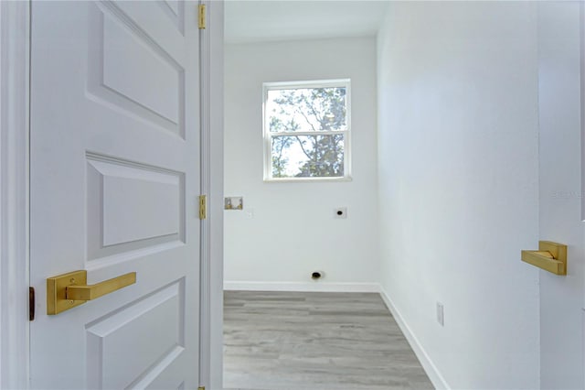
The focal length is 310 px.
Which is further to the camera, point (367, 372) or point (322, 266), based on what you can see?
point (322, 266)

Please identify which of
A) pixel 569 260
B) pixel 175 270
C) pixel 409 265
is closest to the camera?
pixel 569 260

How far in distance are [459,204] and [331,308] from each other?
6.02ft

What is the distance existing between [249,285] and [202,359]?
7.77ft

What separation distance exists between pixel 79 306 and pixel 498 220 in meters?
1.24

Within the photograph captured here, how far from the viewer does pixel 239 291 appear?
3445mm

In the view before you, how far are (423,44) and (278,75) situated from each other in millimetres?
1933

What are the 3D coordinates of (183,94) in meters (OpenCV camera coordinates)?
(-0.36, -0.33, 1.03)

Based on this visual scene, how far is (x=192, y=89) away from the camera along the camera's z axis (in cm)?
108

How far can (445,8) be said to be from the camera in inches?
59.8

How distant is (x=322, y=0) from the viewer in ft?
9.08

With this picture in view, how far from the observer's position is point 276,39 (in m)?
3.42

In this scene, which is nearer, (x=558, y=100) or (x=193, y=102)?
(x=558, y=100)

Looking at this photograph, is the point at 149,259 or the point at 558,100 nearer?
the point at 558,100

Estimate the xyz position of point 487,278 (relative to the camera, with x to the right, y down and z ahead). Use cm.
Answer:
(73, 31, 115)

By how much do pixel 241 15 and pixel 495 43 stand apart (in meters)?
2.52

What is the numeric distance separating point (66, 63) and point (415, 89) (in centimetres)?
195

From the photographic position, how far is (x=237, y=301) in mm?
3094

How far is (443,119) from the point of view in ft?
5.11

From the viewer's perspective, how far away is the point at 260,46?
348 cm

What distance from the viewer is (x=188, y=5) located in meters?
1.07

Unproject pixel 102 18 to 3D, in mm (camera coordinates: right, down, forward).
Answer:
(-412, -382, 668)

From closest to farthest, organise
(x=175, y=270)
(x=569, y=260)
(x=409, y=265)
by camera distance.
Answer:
(x=569, y=260) → (x=175, y=270) → (x=409, y=265)
